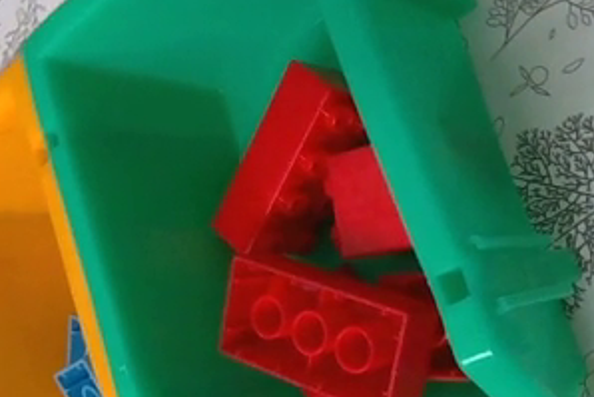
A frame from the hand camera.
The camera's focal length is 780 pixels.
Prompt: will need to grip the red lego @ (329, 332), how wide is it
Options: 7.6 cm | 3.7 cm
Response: 3.7 cm

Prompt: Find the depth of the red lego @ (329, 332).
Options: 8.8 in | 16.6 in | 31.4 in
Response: 8.8 in

